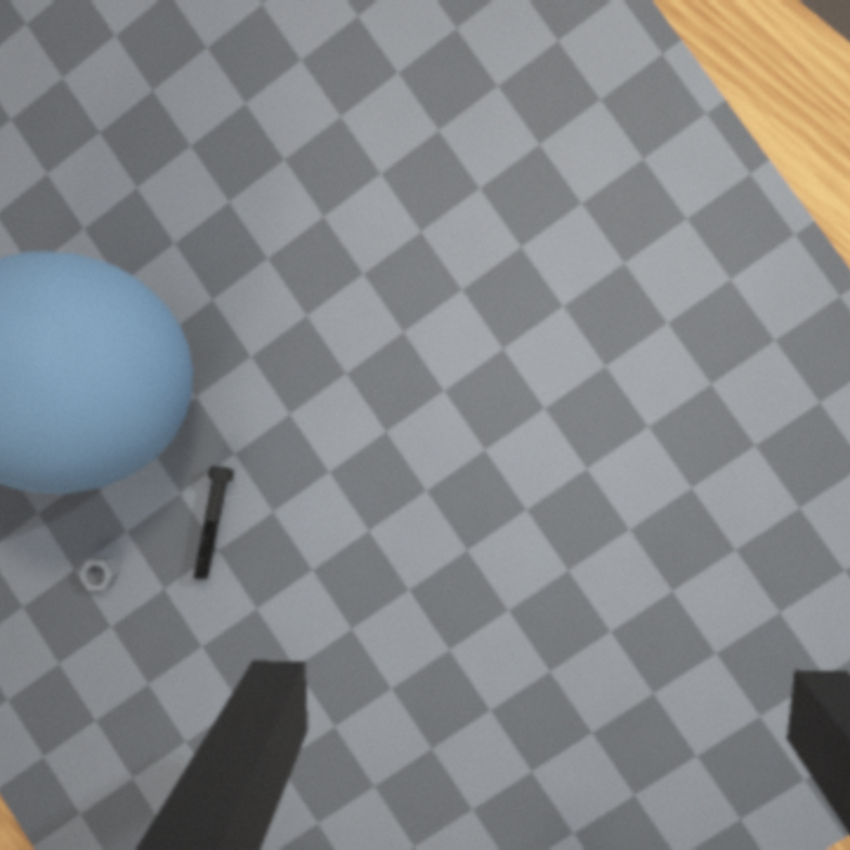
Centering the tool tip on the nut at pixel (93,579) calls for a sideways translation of 5.4 inches to the left.
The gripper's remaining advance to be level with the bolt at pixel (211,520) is 4.6 inches.
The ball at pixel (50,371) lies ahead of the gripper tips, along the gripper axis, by 2.9 inches.
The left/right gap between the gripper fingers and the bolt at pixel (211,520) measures 3.8 inches to the left.
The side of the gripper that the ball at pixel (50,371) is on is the left.
